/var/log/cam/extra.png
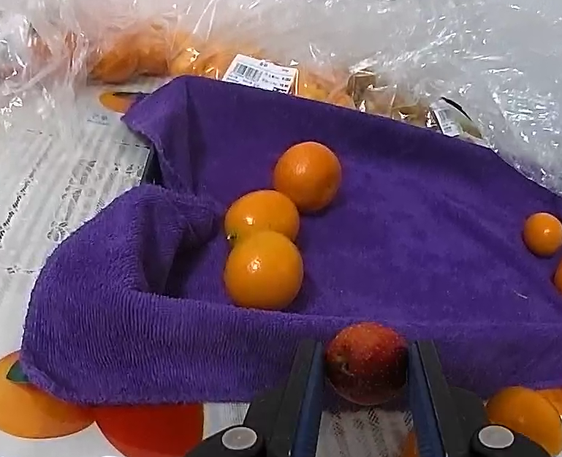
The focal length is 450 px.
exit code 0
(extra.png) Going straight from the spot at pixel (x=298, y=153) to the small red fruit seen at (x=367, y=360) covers 15.3 cm.
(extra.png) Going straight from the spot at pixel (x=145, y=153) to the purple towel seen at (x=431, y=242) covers 19.2 cm.
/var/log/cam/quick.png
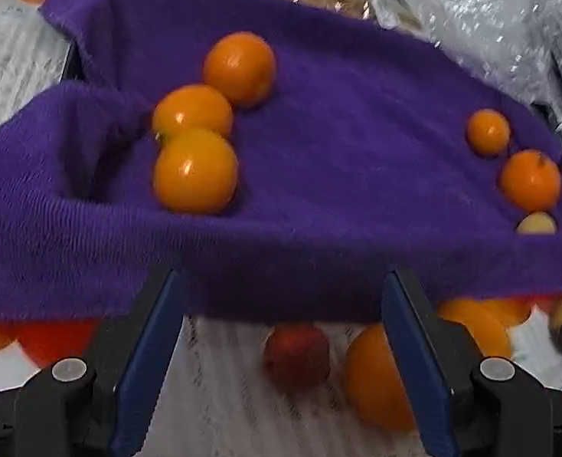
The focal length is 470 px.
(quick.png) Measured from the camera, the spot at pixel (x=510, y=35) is 36.9 cm away.
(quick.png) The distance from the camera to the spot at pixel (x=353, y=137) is 27.2 cm.
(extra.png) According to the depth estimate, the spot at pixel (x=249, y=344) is 14.9 cm from the camera.
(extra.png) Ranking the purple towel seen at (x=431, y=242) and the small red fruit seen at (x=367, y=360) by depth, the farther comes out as the purple towel.
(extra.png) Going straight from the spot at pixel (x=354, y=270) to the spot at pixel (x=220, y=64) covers 23.3 cm.
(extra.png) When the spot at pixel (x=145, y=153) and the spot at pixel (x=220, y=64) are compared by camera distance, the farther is the spot at pixel (x=220, y=64).
